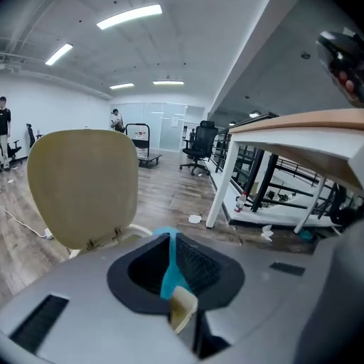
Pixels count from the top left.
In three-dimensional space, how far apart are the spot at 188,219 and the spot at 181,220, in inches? 2.6 inches
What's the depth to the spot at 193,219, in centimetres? 93.8 centimetres
